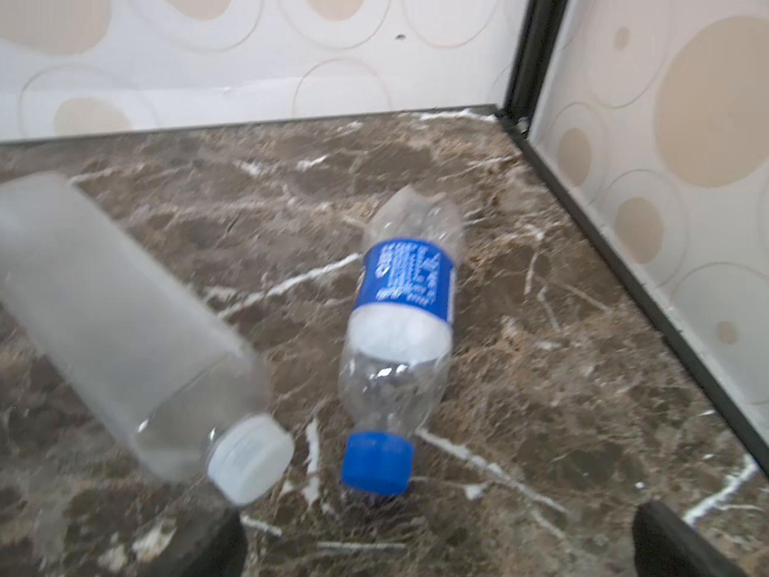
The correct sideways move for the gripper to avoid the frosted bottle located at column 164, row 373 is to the right.
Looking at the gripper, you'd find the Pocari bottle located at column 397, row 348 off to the left in this shot.
